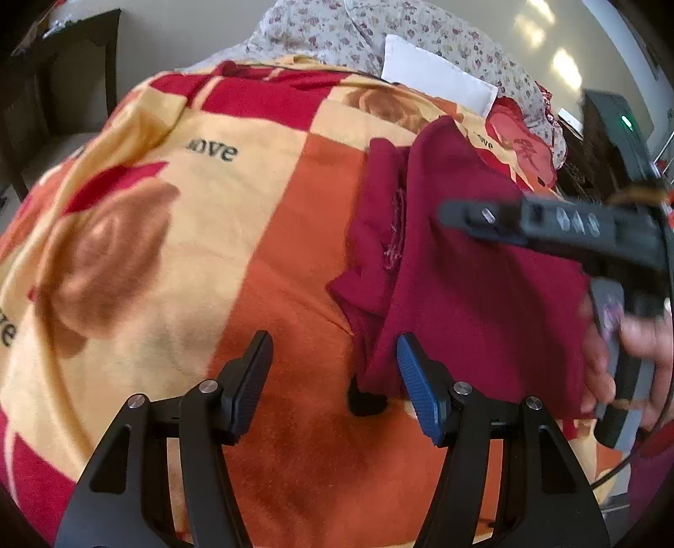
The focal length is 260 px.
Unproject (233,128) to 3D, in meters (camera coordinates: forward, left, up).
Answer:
(0.199, 0.092, 0.135)

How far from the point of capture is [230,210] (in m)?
0.161

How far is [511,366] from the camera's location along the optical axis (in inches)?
5.65

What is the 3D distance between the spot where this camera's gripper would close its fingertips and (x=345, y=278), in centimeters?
4.5

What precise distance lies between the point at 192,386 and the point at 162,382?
0.017m

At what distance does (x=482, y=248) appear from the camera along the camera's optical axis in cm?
17.4

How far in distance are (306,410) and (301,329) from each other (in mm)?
48

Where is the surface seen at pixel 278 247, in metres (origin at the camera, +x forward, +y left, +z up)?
(0.165, 0.036, 0.017)

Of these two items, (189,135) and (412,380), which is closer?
(412,380)

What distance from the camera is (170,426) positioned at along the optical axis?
0.199 ft

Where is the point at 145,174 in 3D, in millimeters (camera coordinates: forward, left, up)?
(146, 142, 76)

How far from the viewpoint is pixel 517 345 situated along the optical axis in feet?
0.496

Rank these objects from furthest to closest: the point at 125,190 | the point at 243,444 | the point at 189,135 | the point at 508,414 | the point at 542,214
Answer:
1. the point at 189,135
2. the point at 125,190
3. the point at 243,444
4. the point at 542,214
5. the point at 508,414

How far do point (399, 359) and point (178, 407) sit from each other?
9.5 cm

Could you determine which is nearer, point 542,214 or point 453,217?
point 542,214

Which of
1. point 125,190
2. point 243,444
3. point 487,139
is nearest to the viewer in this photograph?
point 243,444

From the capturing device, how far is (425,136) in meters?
0.192

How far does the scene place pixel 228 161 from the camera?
7.27 inches

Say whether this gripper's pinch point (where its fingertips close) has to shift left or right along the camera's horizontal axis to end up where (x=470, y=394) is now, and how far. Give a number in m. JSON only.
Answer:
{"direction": "right", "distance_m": 0.047}

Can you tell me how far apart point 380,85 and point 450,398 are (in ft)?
1.283

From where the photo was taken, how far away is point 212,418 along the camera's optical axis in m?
0.064

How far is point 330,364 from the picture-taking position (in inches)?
5.68

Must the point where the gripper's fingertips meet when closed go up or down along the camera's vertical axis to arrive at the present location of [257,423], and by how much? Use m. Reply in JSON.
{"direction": "down", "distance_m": 0.044}

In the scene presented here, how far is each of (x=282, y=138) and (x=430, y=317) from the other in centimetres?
19.2

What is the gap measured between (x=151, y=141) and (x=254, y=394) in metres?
0.231

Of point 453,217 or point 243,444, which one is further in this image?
point 453,217

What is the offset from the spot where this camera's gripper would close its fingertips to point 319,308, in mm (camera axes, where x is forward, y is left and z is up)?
(27, 8, 13)
